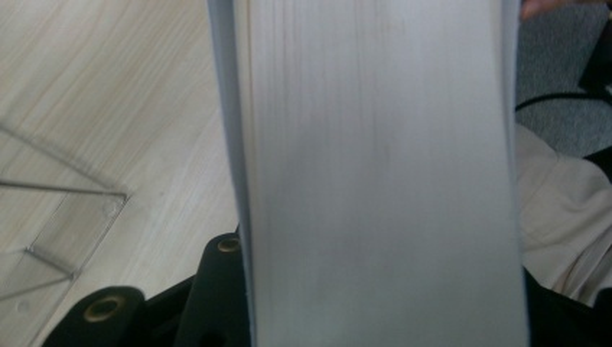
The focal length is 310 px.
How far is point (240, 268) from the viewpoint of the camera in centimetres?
7.6

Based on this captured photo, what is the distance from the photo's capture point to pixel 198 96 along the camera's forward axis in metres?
0.293

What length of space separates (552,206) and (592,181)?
0.216ft

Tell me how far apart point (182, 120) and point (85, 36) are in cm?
12.0

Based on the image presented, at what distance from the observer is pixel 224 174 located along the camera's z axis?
0.287 meters

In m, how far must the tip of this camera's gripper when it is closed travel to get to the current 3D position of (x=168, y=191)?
0.214

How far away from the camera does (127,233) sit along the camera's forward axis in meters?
0.272

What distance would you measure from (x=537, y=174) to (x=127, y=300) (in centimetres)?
46.7

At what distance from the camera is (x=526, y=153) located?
0.404 metres

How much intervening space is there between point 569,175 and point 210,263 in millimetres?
479

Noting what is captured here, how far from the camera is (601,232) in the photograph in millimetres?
368

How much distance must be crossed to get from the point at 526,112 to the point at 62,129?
129.9cm

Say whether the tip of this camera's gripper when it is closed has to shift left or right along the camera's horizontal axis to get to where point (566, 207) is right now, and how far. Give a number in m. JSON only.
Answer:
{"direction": "right", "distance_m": 0.313}

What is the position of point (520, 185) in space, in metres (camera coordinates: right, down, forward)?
(0.273, 0.016, 0.392)

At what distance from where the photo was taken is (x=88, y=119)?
28.0 cm

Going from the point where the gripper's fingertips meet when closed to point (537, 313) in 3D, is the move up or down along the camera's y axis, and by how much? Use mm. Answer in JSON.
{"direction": "down", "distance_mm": 21}

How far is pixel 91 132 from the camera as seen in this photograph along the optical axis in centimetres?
27.9

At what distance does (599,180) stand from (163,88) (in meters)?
0.526

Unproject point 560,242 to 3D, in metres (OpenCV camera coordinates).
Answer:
(0.309, 0.083, 0.373)

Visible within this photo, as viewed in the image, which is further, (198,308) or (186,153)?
(186,153)

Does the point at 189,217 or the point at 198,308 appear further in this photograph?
the point at 189,217

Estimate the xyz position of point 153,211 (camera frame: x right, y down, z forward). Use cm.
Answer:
(-13.4, 3.4, 27.7)

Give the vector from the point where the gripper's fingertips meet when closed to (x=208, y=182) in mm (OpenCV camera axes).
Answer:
(-98, 2, 172)

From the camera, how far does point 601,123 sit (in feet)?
3.692
